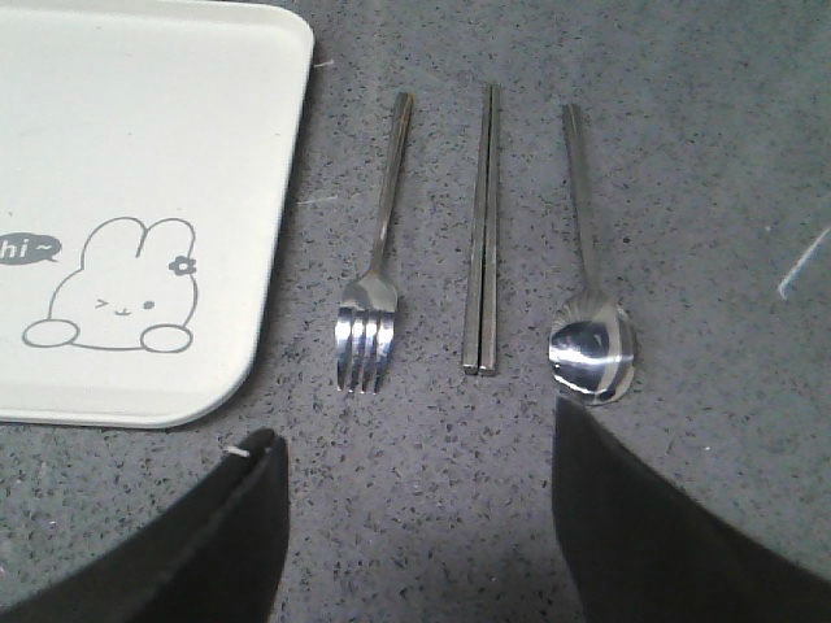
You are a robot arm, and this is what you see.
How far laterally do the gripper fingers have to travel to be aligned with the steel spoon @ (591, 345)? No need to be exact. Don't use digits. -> right seven centimetres
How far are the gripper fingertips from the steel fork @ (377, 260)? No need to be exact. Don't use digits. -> eighteen centimetres
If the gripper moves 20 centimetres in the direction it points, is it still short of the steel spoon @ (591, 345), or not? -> no
